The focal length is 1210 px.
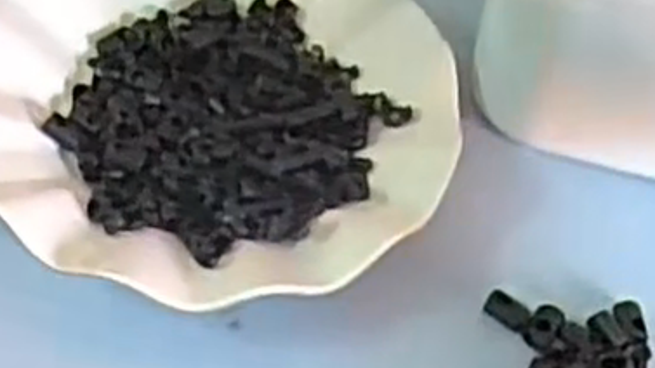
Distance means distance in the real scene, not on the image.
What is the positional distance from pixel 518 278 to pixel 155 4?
178 mm

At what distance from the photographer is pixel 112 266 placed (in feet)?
1.30

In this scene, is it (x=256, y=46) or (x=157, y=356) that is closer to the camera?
(x=157, y=356)

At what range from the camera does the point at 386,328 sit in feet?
1.36

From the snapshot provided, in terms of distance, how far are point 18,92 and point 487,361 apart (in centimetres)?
19.5

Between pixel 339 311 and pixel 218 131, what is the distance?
0.08 m

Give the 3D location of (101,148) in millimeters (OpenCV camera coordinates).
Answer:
(-81, -13, 432)

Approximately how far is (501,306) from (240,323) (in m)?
0.09

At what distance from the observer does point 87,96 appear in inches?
17.78

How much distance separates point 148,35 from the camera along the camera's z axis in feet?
1.55

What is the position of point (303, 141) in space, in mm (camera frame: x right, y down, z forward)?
(-9, -16, 448)

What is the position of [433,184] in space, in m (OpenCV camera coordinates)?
(0.038, 0.000, 0.440)

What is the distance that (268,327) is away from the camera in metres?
0.41

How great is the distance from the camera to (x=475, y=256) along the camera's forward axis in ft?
1.42

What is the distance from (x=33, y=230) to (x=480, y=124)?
17.7 centimetres

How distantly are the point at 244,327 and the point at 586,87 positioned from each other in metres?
0.15

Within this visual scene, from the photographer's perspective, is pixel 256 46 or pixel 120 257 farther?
pixel 256 46

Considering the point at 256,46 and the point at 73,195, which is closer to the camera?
the point at 73,195

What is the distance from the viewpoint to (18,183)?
1.364 ft

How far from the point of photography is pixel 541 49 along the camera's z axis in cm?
43.4

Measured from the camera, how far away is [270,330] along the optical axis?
0.41 metres
